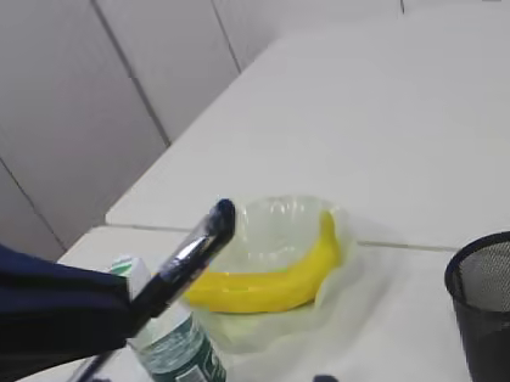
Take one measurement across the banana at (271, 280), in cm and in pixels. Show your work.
Physical size ≈ 15.2 cm
Opposite edges: (212, 311), (338, 245)
Size in the image = √((338 - 212)² + (311 - 245)²) = 142 px
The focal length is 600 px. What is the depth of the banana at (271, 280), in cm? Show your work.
Distance = focal length × physical size / size in the image = 600 × 15.2 / 142 = 64.2 cm
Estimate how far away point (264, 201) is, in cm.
69.7
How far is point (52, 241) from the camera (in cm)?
158.8
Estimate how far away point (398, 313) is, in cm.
55.4
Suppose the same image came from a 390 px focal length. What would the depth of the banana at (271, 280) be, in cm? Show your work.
Distance = focal length × physical size / size in the image = 390 × 15.2 / 142 = 41.7 cm
